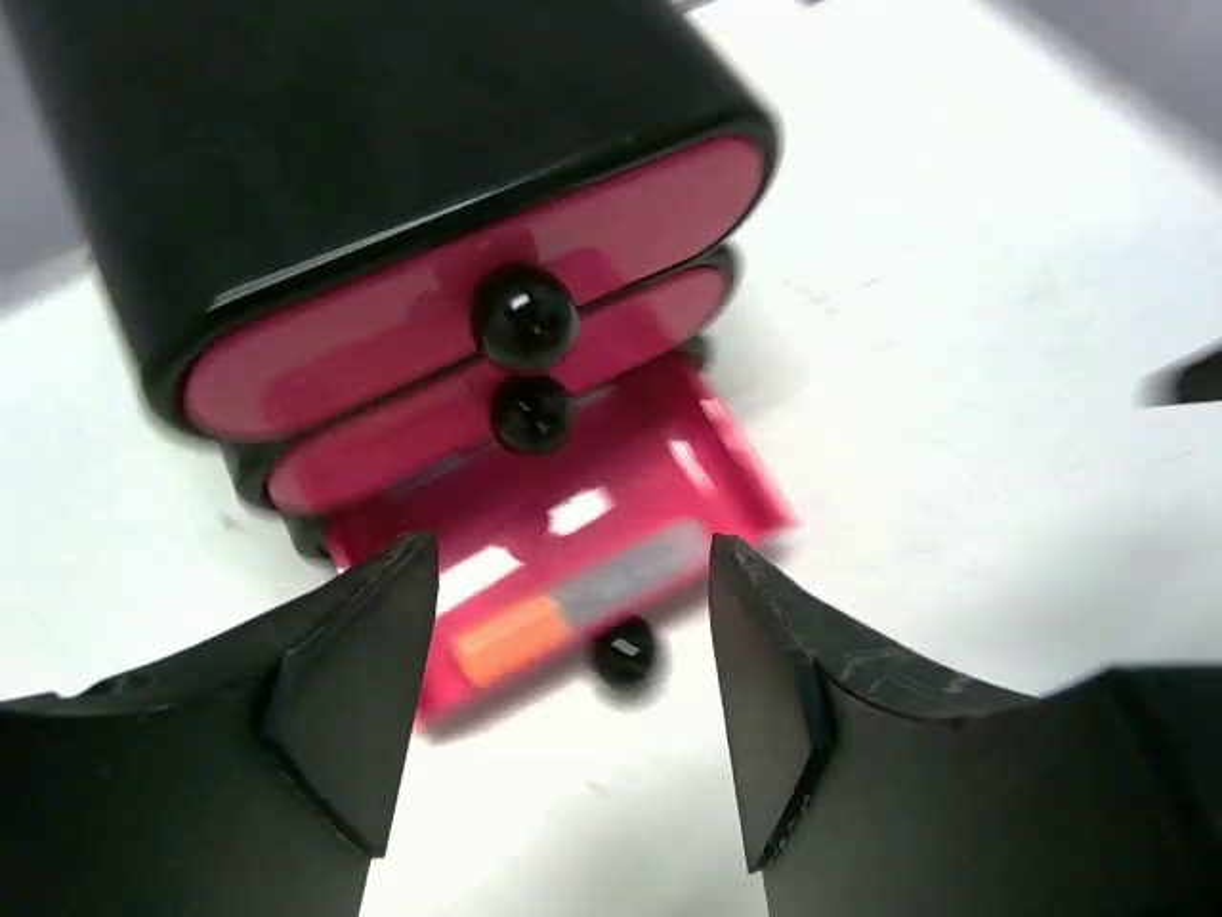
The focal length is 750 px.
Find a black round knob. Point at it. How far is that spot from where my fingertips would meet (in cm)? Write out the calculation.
Where the fingertips would meet: at (569, 550), depth: about 14.9 cm
Black round knob: at (524, 319), depth: about 20.9 cm
Forward = object depth - fingertip depth = 20.9 - 14.9 = 6.0 cm
Right of the fingertips: about -1.5 cm
Down from the fingertips: about -5.7 cm
Distance = sqrt(forward^2 + right^2 + down^2) = sqrt(6.0^2 + (-1.5)^2 + (-5.7)^2) = 8.4 cm
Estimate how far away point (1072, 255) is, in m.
0.442
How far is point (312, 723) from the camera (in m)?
0.086
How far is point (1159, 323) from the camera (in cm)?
42.5
